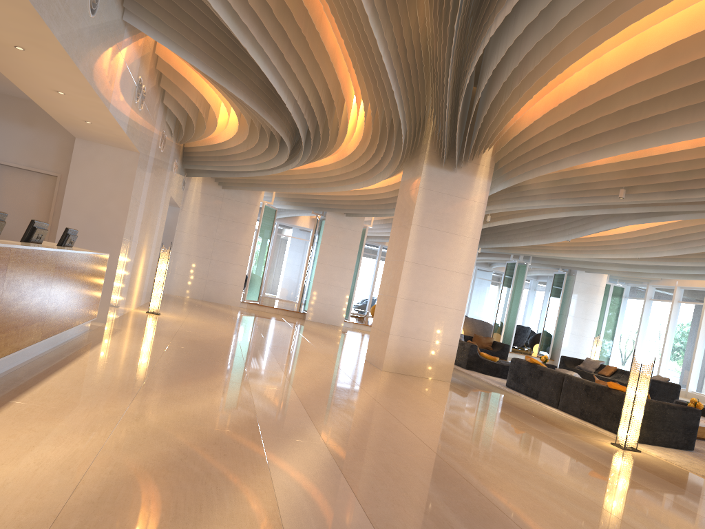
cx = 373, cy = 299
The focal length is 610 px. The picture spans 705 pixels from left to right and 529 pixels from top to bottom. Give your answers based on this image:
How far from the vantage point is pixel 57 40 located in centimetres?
453

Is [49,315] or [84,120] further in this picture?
[84,120]

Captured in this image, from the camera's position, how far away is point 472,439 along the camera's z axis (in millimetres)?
6055

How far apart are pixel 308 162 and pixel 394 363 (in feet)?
17.9

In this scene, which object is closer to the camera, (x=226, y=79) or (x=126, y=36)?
(x=126, y=36)

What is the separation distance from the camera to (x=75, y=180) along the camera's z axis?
8934 mm

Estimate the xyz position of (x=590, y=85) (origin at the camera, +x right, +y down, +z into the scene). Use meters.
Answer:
(2.51, -2.48, 7.07)

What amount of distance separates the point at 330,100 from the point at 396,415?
5.14 m

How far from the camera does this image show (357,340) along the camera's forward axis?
1550 centimetres

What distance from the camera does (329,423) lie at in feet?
18.0

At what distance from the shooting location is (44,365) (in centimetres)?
551

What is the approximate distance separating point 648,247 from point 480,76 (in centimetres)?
967

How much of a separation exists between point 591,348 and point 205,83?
1683 cm

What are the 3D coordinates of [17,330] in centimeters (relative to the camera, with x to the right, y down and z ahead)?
(-289, 25, 496)

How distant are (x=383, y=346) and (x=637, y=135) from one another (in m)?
5.17

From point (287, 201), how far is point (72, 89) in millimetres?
14484

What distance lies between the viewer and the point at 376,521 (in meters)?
3.35

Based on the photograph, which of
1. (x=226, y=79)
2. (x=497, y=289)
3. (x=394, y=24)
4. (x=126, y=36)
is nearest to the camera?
(x=394, y=24)

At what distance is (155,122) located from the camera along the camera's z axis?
397 inches

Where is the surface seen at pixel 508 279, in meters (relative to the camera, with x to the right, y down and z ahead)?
(4.85, -0.74, 21.99)

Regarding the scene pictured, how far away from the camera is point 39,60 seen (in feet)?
17.0

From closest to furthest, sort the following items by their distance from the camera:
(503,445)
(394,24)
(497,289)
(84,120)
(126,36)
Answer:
(394,24)
(503,445)
(126,36)
(84,120)
(497,289)

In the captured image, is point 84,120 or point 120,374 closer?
point 120,374
